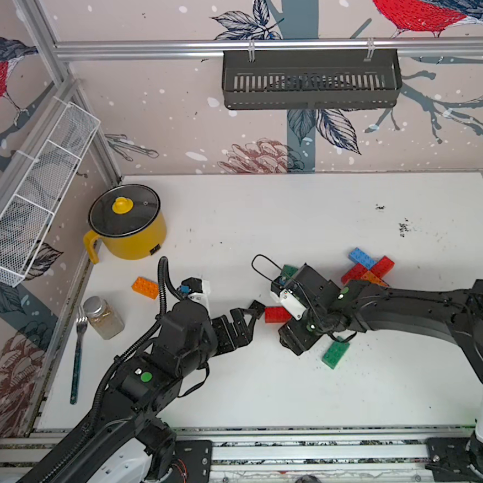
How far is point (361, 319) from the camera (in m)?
0.632
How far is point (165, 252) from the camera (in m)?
1.071
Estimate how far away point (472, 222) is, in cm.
111.5
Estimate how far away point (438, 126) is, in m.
1.150
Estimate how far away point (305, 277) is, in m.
0.718
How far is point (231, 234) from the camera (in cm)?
109.5
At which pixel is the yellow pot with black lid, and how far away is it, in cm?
(128, 221), 98.1 cm
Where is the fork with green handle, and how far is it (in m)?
(81, 324), 0.921 m
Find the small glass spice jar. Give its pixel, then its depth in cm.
(100, 312), 83.7 cm
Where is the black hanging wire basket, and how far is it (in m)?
(283, 79), 1.078 m
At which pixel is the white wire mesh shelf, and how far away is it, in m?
(40, 182), 0.902 m
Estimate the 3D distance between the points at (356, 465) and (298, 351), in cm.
23.0
